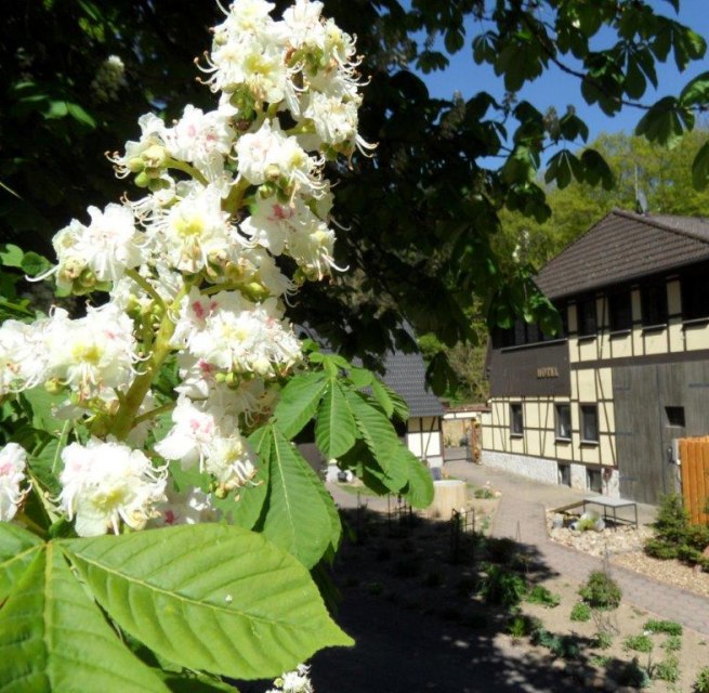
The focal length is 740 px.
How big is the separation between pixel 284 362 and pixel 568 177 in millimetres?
4119

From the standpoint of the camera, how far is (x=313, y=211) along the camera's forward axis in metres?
1.04

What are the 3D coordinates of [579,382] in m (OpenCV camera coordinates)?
(6.04, 0.97, 19.92)

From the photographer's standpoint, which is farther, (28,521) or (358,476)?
(358,476)

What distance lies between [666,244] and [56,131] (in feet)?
53.0

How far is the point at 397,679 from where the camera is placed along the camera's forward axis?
27.5 ft

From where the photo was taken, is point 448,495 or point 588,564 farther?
point 448,495

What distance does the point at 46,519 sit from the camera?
0.88 meters

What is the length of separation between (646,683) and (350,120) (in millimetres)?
8456

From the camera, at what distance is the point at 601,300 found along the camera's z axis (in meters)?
18.7

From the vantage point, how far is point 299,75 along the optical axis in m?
1.03

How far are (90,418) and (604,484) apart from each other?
19.5 metres

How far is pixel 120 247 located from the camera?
0.91 m

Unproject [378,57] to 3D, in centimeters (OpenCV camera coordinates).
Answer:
(16, -192, 493)

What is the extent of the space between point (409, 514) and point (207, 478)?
1641 centimetres

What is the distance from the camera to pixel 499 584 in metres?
11.0

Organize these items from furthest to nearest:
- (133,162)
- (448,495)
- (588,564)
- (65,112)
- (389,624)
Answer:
(448,495) > (588,564) > (389,624) > (65,112) > (133,162)

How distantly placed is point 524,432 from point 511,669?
15168 mm

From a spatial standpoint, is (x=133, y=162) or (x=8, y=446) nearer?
(x=8, y=446)

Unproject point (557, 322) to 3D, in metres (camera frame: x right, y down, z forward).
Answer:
(1.43, -0.17, 5.24)

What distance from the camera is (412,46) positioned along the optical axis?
17.7 ft

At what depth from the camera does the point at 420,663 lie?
8.90 metres

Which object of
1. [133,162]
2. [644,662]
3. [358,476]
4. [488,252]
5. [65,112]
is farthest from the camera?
[644,662]
